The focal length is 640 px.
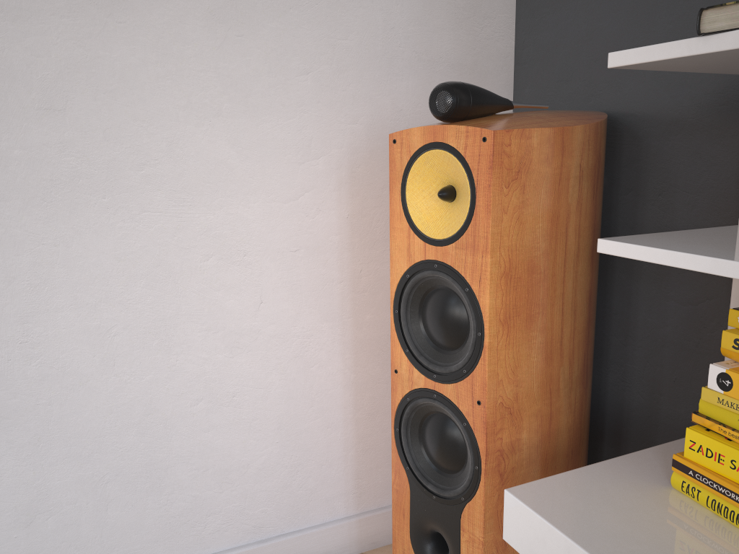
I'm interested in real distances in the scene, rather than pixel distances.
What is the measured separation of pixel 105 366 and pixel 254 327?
0.30m

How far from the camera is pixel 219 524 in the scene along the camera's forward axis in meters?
1.42

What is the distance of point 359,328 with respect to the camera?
4.86 ft

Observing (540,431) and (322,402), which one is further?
(322,402)

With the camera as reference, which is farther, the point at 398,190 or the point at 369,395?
the point at 369,395

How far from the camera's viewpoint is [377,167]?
56.3 inches

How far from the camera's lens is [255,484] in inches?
56.8

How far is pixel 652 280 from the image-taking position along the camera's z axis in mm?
1225

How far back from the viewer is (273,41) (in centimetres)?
129

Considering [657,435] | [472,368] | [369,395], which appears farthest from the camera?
[369,395]

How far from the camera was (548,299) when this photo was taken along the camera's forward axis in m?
1.08

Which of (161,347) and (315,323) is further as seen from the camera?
(315,323)

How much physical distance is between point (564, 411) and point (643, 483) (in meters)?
0.25

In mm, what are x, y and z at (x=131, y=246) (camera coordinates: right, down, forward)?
(-461, -59, 1240)

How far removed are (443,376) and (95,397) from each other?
69 cm

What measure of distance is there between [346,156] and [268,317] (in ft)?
1.27

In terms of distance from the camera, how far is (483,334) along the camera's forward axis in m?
1.04

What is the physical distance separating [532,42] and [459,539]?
3.53ft

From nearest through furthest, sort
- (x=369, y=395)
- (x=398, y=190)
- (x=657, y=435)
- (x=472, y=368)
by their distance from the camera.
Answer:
1. (x=472, y=368)
2. (x=398, y=190)
3. (x=657, y=435)
4. (x=369, y=395)

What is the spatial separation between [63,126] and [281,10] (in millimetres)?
475

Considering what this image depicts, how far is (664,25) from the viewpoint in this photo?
1.15m

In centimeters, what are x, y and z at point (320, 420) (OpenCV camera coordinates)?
(-11, 33, 148)

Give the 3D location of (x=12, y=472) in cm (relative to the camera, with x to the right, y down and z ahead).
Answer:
(-68, 37, 122)
